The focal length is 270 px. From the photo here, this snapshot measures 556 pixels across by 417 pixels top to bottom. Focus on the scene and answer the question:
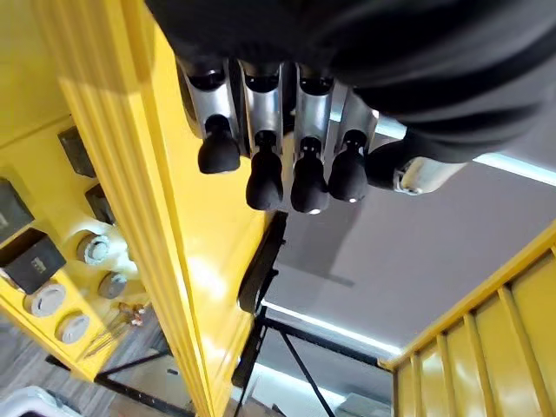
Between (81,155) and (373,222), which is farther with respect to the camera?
(373,222)

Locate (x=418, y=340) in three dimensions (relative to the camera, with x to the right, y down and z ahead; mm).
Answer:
(505, 444, 1041)

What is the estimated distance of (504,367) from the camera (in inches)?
26.50

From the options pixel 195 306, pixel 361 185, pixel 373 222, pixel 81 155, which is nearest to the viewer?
pixel 361 185

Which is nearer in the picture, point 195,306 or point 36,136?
point 195,306

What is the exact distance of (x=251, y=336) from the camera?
3.221 feet

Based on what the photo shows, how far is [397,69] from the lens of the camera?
0.051 m

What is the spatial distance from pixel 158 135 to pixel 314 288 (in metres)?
1.342

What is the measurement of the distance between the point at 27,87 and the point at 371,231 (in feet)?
3.495

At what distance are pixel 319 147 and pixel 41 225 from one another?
71.2 centimetres

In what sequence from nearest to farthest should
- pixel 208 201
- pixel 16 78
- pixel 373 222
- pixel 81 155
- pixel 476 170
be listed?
pixel 208 201
pixel 16 78
pixel 81 155
pixel 476 170
pixel 373 222

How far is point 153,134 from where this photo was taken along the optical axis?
0.177 m

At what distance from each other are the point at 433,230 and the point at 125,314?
118.4 cm

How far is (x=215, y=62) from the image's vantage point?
0.287 ft

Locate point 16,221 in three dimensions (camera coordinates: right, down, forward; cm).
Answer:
(-50.7, -0.6, 49.3)

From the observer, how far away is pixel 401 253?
1.141 meters

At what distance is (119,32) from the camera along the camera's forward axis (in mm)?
133

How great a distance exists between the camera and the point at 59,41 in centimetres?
14.7

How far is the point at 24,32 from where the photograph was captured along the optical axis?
437 millimetres

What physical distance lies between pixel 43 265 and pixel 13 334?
0.425 meters

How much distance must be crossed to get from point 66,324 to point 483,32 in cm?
97.7

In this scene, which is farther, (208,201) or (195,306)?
(195,306)

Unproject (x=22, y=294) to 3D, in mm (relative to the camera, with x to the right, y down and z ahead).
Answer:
(-584, 152, 582)
